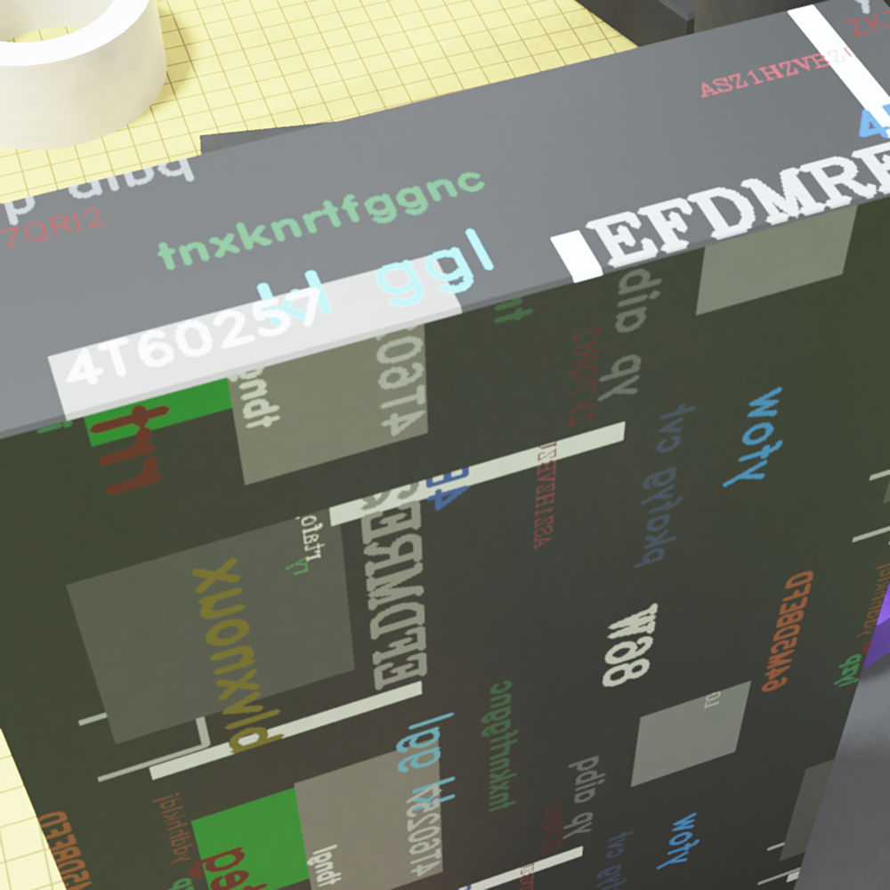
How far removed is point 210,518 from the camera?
31.8 cm

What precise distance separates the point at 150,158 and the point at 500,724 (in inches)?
17.95

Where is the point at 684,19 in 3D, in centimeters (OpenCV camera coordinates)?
(11.0, -19.5, 80.1)

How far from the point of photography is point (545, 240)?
1.021ft

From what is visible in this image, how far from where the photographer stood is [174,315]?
0.301 meters

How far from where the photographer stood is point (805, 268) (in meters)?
0.325

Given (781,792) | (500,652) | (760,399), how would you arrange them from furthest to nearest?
(781,792)
(500,652)
(760,399)

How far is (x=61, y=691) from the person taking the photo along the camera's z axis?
341 millimetres

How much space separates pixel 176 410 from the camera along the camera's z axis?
294 mm

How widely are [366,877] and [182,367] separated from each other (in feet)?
0.649

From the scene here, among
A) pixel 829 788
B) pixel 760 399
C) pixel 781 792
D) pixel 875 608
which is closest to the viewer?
pixel 760 399

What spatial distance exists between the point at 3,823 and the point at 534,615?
0.909 feet

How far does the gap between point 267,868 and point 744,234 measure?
0.667 ft

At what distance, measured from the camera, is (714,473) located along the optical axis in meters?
0.365

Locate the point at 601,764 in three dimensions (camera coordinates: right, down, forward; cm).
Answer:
(4.0, 8.1, 44.6)

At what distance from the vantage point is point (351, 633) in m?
0.362

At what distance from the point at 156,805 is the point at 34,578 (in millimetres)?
91

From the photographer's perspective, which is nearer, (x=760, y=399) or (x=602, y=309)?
(x=602, y=309)

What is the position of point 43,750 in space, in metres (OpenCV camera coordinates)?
(-0.081, 0.062, 0.354)

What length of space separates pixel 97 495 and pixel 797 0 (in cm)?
22.6

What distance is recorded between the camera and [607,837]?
48.0cm

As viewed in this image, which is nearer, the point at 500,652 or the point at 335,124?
the point at 335,124

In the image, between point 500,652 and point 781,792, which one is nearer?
point 500,652
